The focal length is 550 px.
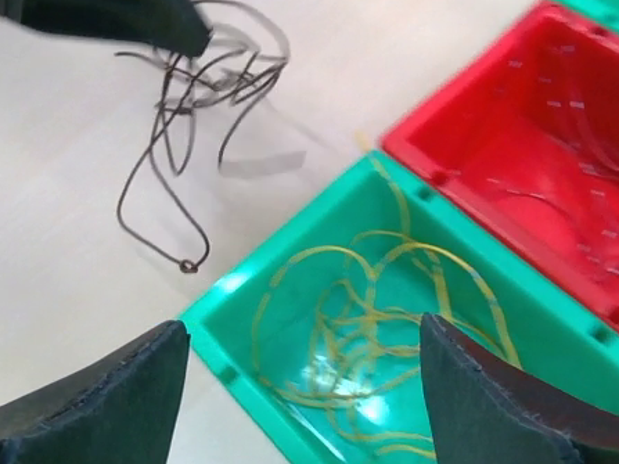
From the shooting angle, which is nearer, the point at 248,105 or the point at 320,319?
the point at 320,319

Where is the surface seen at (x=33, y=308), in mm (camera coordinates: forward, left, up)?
(330, 166, -46)

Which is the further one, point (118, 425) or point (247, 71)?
point (247, 71)

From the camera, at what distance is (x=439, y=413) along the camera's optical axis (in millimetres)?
124

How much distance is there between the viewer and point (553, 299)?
0.206 metres

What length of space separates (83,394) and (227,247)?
237 mm

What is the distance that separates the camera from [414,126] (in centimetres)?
24.9

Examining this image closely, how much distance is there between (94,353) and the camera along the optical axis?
31.0cm

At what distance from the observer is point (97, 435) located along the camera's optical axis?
89 mm

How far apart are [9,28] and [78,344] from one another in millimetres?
288

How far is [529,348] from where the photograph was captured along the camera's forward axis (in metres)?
0.234

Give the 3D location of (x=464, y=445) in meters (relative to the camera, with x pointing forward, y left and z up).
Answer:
(0.101, -0.030, -0.041)

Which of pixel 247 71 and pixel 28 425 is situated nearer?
pixel 28 425

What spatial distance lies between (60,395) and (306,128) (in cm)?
28.6

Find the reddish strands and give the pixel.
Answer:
[608, 200]

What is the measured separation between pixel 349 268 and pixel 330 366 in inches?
2.04

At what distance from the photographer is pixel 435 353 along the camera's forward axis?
0.130m

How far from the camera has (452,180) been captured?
9.23 inches
